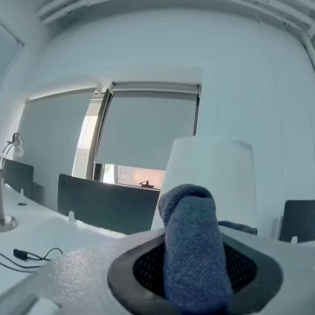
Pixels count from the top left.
How much more remote from the camera is point (x=84, y=89) than the cloth at (x=192, y=245) (meters)? Round it. Return JSON.

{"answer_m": 1.07}

How far is it from the cloth at (x=192, y=245) over to the shade at (x=210, y=174) (meters)? Round it. Return JSON.

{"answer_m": 0.08}

From the camera's viewpoint, is the shade at (x=210, y=174) closer in than point (x=111, y=182)? Return JSON.

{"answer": true}

What is the direct line distance between point (x=111, y=182) and point (x=84, y=89) (meters)? Round it. Return JSON.

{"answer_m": 0.91}

In three-dimensional space, how far apart are point (x=164, y=78) and point (x=275, y=199) (meters)? Round it. Return JSON.

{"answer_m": 1.10}

What's the camera's distance to point (x=242, y=264) (meters)? Round it. Return JSON.

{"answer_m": 0.05}

What's the depth to point (x=275, y=199) (meters)? Round it. Return JSON.

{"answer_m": 0.51}

